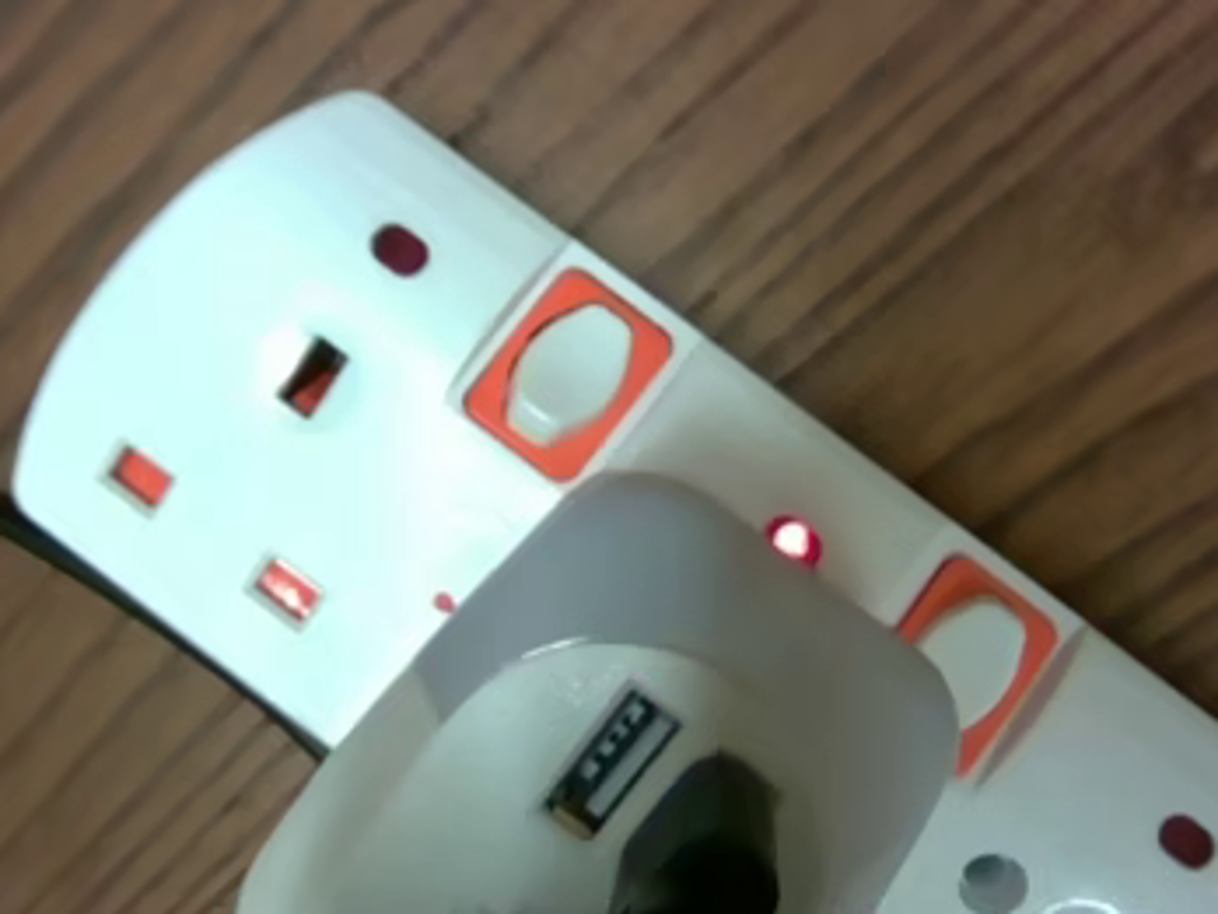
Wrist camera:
Q: Which side of the image should the small red light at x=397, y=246 move toward to become horizontally centred?
A: right
Q: To place the white adapter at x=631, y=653 at the small red light, which direction across the image would it travel, left or right?
A: left
Q: With respect to the image's vertical axis, is the white adapter displaced down or up from the orange-rimmed switch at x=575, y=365?
A: down
Q: To get to the small red light, what vertical direction in the photo does the white adapter need to move in?
A: up
Q: Does the orange-rimmed switch measure more than 4 cm in width?
A: no
